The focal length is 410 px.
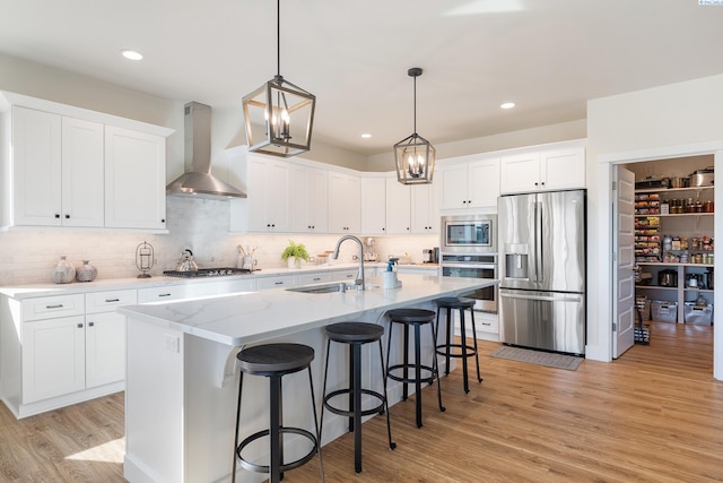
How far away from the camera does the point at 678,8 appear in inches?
103

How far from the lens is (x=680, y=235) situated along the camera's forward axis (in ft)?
21.1

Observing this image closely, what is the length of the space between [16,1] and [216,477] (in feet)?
9.95

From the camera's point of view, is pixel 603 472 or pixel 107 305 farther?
pixel 107 305

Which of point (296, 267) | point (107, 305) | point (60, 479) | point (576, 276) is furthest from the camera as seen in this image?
point (296, 267)

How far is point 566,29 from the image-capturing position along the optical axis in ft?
9.43

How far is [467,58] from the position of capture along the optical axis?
3.31m

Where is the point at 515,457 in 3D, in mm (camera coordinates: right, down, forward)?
(906, 1268, 2393)

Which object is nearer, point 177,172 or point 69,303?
point 69,303

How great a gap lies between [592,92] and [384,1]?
2652 mm

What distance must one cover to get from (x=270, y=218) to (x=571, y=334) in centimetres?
368

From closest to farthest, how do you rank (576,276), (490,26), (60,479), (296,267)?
(60,479)
(490,26)
(576,276)
(296,267)

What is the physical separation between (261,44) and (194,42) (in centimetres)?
49

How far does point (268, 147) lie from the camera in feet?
7.45

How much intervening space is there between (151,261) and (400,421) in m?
2.97

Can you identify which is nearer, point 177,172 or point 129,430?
point 129,430

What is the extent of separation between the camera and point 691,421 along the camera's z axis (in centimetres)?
285

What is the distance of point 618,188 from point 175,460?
4.65m

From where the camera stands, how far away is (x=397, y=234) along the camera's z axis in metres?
6.22

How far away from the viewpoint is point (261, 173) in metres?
4.93

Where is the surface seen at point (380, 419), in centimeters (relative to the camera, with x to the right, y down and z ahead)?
(13, 127, 292)

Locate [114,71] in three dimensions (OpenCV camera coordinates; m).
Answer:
(-2.16, -1.49, 3.57)

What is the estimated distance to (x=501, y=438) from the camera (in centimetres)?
262
